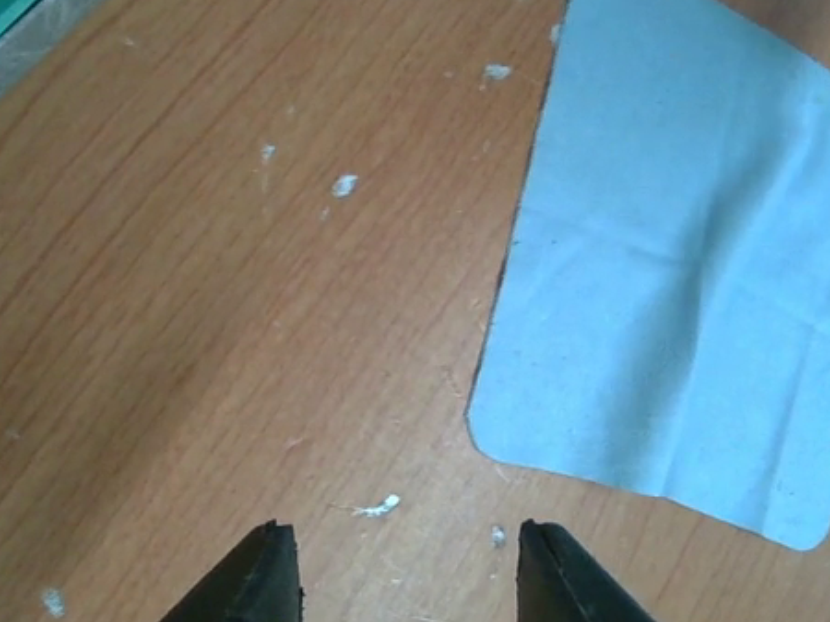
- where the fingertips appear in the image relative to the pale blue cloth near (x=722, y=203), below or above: below
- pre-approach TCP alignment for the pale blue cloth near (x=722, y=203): right: 8.7 centimetres, up: 1.4 centimetres
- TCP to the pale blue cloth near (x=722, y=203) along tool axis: 12.1 centimetres
